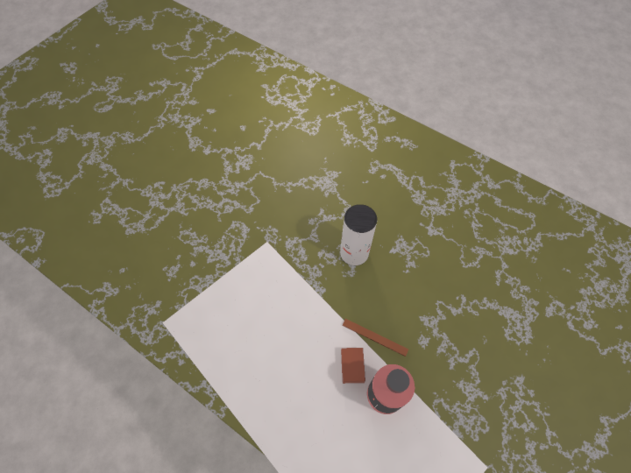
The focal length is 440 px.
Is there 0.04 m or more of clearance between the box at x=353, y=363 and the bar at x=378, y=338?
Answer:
no
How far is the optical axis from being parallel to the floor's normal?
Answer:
28 deg
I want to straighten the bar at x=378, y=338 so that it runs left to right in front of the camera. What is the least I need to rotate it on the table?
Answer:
27 deg
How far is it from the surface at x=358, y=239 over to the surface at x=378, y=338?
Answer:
0.17 m
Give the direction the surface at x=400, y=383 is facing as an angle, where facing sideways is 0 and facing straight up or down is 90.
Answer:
90 deg
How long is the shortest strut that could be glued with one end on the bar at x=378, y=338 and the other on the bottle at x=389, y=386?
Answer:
0.04 m
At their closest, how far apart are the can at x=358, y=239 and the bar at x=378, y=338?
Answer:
0.10 m
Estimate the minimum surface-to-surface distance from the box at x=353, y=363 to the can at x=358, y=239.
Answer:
0.15 m
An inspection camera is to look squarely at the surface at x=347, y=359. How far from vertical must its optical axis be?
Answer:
1 deg
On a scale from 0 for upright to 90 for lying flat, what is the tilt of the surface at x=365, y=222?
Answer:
89 deg
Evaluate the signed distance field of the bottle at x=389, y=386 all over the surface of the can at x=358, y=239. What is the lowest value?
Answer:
0.20 m
